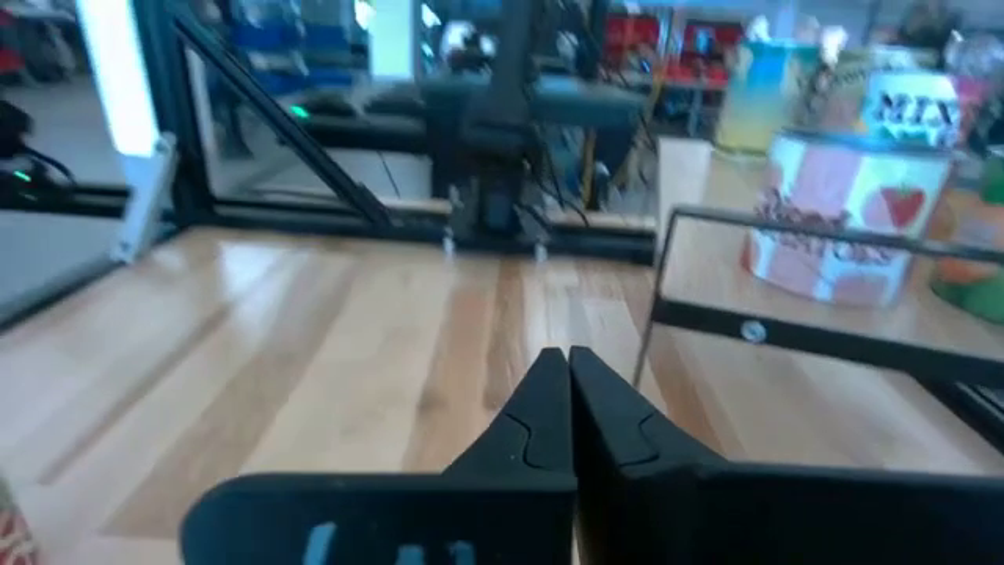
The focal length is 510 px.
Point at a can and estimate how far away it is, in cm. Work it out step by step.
Position in the image: (775, 68)
Endpoints: (728, 86), (798, 104)
Size in pixels = sqrt((798 - 728)^2 + (104 - 86)^2) = 72 px
True size: about 5.9 cm
Distance from the camera = focal length * true size / size in pixels = 510 * 5.9 / 72 = 41.8 cm
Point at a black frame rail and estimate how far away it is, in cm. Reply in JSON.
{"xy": [953, 374], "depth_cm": 17.0}
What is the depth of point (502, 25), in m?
0.539
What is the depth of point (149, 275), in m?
0.489
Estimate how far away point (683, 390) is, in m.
0.386
